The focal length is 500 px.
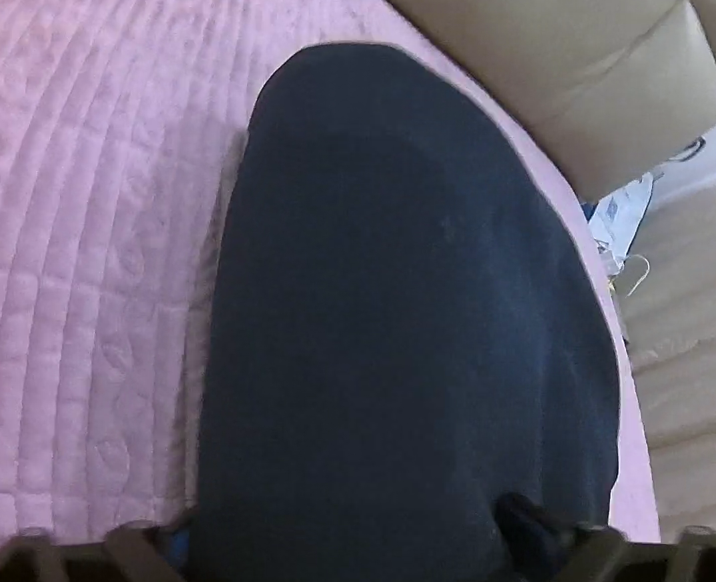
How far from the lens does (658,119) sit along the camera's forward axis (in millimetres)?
623

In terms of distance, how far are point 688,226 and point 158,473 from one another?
1.383 meters

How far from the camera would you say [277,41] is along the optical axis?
28.3 cm

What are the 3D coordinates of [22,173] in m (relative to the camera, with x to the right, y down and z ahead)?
(-0.113, -0.045, 0.138)

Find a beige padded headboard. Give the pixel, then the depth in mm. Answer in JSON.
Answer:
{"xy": [537, 7], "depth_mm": 476}

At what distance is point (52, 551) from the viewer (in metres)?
0.073

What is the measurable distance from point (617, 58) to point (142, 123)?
0.596 meters

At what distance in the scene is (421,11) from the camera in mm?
482

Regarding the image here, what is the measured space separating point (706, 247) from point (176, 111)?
4.286ft

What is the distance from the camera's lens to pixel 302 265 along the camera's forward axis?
133 millimetres

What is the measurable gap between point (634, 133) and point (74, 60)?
73.4cm

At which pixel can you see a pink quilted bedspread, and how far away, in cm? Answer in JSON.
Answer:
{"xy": [11, 239], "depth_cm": 12.8}

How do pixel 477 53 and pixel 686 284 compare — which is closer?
pixel 477 53

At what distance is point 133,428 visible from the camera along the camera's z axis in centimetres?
13.3

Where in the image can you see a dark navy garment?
[404, 321]

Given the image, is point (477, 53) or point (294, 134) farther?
point (477, 53)

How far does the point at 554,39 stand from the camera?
513mm

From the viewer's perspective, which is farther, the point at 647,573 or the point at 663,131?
the point at 663,131

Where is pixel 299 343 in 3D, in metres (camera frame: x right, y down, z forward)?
(-0.015, 0.013, 0.123)

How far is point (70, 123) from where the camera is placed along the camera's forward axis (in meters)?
0.159
